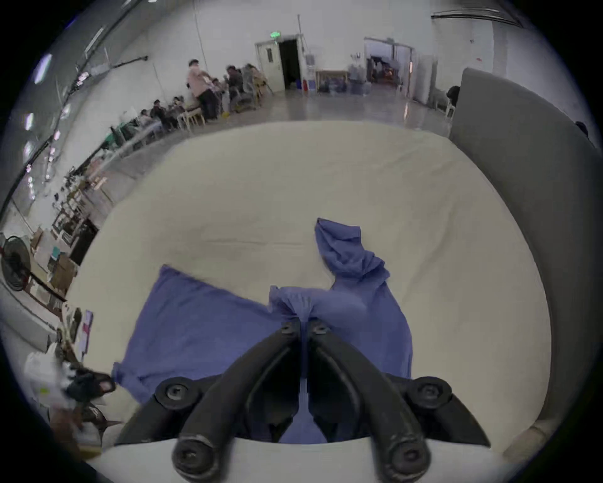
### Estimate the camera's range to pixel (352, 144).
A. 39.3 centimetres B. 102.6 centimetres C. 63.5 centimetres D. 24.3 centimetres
C. 63.5 centimetres

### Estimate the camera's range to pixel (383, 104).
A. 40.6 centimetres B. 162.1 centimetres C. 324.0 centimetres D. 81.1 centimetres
C. 324.0 centimetres

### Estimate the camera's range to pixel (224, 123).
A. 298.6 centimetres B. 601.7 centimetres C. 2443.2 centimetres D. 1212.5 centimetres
A. 298.6 centimetres

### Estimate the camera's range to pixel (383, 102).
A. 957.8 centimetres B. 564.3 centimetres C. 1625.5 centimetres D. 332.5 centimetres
D. 332.5 centimetres

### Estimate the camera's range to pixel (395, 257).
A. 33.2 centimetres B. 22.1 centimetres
A. 33.2 centimetres

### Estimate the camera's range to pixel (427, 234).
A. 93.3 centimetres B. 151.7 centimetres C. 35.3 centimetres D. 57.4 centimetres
C. 35.3 centimetres

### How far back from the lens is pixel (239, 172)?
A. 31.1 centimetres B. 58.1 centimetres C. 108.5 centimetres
B. 58.1 centimetres

